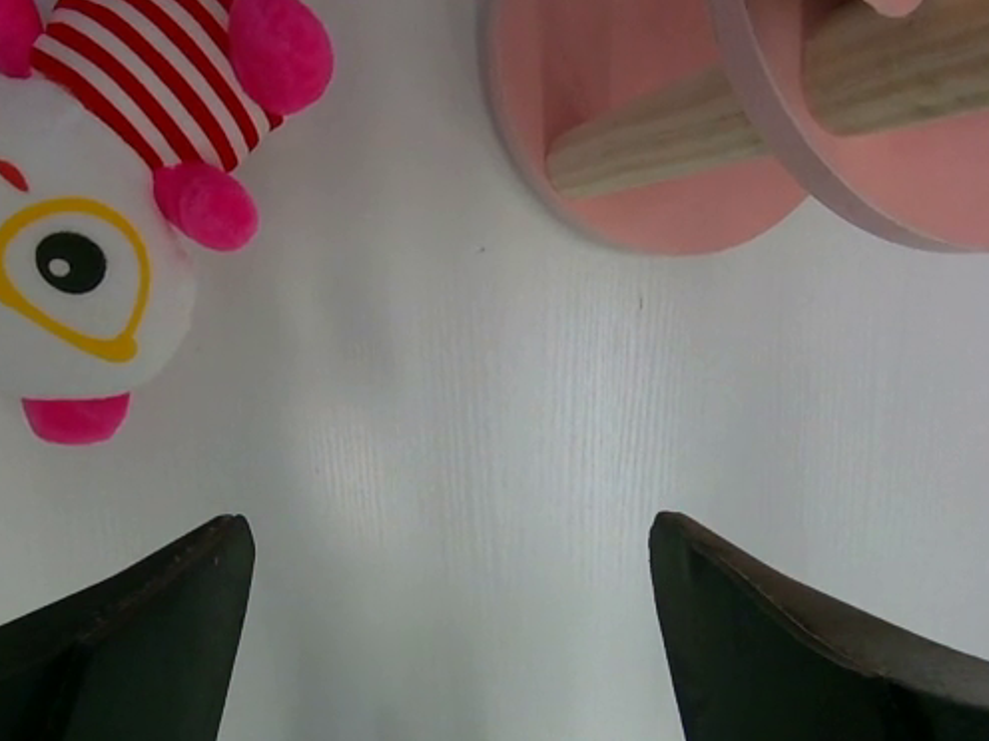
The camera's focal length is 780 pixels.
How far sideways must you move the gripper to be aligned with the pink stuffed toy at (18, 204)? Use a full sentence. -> The side offset from the fingertips to the pink stuffed toy at (18, 204) works out to 13.8 cm left.
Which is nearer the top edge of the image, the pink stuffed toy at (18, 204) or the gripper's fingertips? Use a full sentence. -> The pink stuffed toy at (18, 204) is nearer the top of the image than the gripper's fingertips.
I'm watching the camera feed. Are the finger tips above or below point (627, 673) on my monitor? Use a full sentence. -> The finger tips appear above point (627, 673) in the 2D image.
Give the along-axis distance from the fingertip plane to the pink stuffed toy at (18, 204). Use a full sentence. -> Looking down the gripper's axis, the fingertips are behind the pink stuffed toy at (18, 204) by 13.3 cm.
